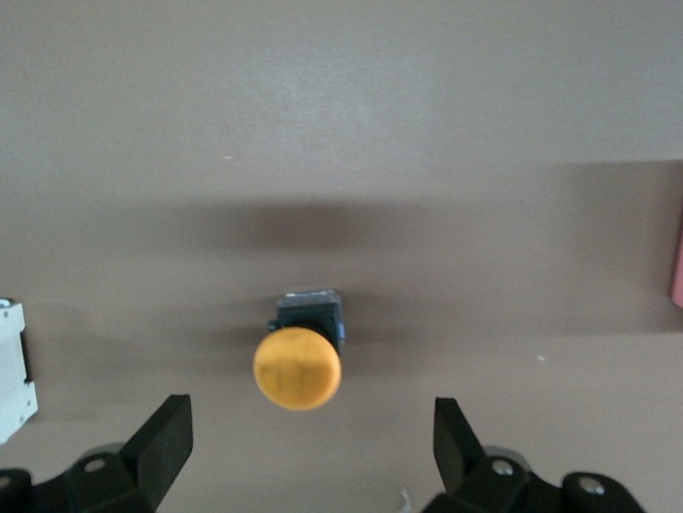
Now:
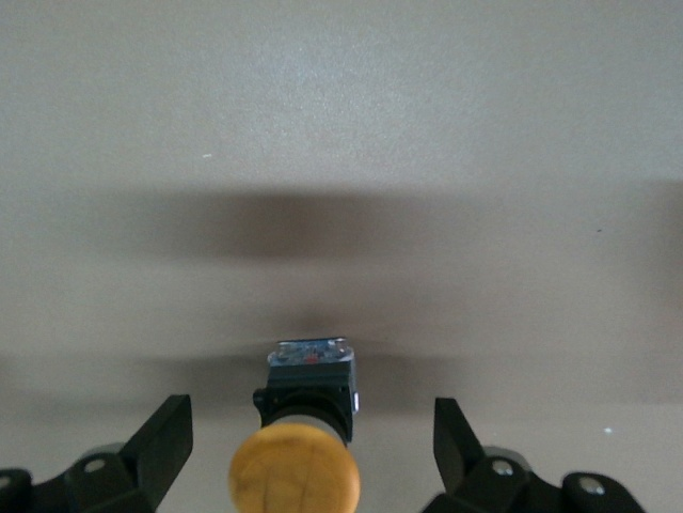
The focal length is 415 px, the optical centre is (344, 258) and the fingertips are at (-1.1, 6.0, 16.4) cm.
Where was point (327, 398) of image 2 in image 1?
[319, 322]
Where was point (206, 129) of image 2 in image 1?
[227, 138]
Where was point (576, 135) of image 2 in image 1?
[500, 129]
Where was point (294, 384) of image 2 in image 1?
[296, 317]
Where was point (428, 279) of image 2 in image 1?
[395, 246]
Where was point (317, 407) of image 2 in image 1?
[312, 325]
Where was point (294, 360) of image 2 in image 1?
[296, 304]
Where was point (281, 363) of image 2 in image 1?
[286, 306]
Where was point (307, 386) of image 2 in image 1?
[306, 317]
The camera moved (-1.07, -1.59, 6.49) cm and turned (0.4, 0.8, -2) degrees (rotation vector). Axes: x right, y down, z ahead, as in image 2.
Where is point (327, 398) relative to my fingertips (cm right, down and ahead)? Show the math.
In image 1: (319, 322)
Lens distortion: small
With the camera's turn undone = (319, 322) rotated by (-0.4, -0.8, 2) degrees = (311, 324)
Disparity in y = 324 - 398 = -74 px
Pixels from centre = 324 - 258 = 66 px
Depth = (focal length · move down - pixels from centre · move ahead) / disparity = (415 · (-1.59) - 66 · 6.49) / (-74) = (-659.85 - 428.34) / (-74) = -1088.19 / (-74) = 14.7 cm
Right of the camera = (x - centre x) · depth / focal length = (327 - 344) · 14.7 / 415 = -0.6 cm
Down from the camera = (y - centre y) · depth / focal length = (398 - 258) · 14.7 / 415 = 5.0 cm
From the fingertips = (right, down, depth) - fingertips = (-0.6, 5.0, 14.7) - (-1.1, 6.0, 16.4) = (0.5, -1.0, -1.7) cm
Between the fingers? maybe
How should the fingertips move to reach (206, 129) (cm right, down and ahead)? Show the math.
In image 1: (227, 138)
Lens distortion: small
With the camera's turn undone = (227, 138) rotated by (-0.4, -0.8, 2) degrees = (225, 137)
Disparity in x = 225 - 206 = 19 px
Pixels from centre = 225 - 344 = -119 px
Depth = (focal length · move right - pixels from centre · move ahead) / disparity = (415 · (-1.07) - (-119) · 6.49) / 19 = (-444.05 - (-772.31)) / 19 = 328.26 / 19 = 17.3 cm
Right of the camera = (x - centre x) · depth / focal length = (206 - 344) · 17.3 / 415 = -5.8 cm
Down from the camera = (y - centre y) · depth / focal length = (129 - 258) · 17.3 / 415 = -5.4 cm
From the fingertips = (right, down, depth) - fingertips = (-5.8, -5.4, 17.3) - (-1.1, 6.0, 16.4) = (-4.7, -11.4, 0.9) cm
Between the fingers? no
